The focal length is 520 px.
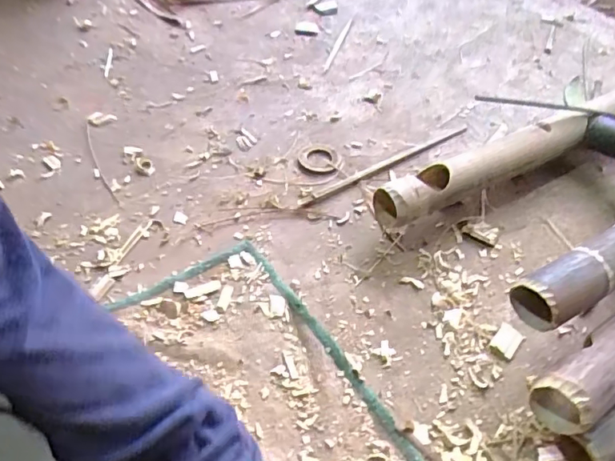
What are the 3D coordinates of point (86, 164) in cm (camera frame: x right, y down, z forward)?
(-35.0, -10.5, 82.6)

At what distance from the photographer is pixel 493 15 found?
116.6 centimetres

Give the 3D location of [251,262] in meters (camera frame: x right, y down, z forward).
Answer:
(-0.078, 0.045, 0.719)

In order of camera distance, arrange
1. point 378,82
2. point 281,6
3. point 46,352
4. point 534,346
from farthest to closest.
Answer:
point 281,6, point 378,82, point 534,346, point 46,352

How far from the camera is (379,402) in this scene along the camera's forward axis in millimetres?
607

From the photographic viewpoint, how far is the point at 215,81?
37.64 inches

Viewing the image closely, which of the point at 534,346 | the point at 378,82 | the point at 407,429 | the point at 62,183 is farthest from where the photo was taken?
the point at 378,82

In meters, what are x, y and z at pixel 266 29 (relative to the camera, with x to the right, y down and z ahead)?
(-0.087, -0.424, 1.098)

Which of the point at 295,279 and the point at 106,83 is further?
the point at 106,83

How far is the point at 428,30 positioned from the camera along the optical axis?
1131mm

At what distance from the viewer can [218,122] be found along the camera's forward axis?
0.903 m

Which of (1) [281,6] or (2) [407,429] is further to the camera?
(1) [281,6]

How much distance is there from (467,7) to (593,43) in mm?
281

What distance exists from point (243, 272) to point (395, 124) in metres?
0.410

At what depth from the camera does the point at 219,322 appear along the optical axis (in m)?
0.660

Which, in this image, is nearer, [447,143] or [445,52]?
[447,143]

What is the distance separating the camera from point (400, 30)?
1114mm

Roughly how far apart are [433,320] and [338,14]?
718 millimetres

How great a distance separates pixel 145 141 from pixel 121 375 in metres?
0.682

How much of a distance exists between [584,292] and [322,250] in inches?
13.18

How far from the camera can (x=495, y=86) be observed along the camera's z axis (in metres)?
1.021

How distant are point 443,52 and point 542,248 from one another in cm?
51.6

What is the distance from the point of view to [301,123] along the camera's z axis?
917 mm
